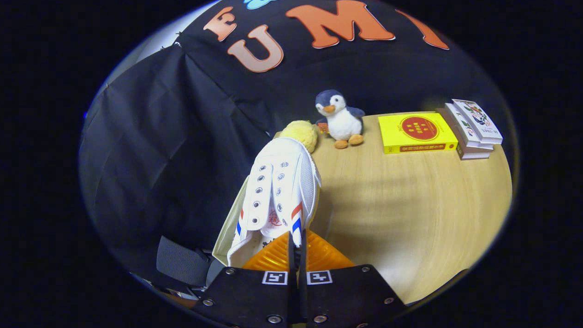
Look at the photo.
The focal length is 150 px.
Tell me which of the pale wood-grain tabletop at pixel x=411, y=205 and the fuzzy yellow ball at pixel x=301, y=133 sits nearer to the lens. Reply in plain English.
The pale wood-grain tabletop is closest.
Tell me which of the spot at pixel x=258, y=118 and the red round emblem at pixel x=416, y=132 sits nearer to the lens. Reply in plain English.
The red round emblem at pixel x=416, y=132 is closest.
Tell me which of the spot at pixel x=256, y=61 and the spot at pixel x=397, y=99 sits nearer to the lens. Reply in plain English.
The spot at pixel x=397, y=99 is closest.
